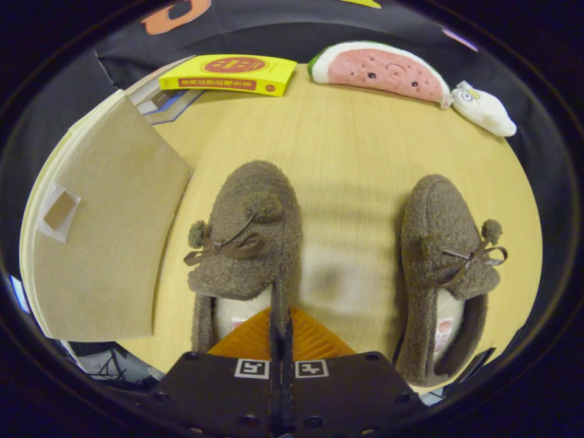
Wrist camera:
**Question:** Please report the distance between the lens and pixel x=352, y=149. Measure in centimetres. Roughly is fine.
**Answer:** 23

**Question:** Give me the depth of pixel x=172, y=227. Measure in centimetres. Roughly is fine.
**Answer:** 20

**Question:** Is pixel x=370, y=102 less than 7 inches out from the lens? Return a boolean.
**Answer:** false

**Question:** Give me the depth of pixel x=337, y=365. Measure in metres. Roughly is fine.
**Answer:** 0.06

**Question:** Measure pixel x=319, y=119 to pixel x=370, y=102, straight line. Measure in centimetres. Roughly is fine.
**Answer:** 13

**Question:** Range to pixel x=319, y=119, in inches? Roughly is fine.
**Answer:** 10

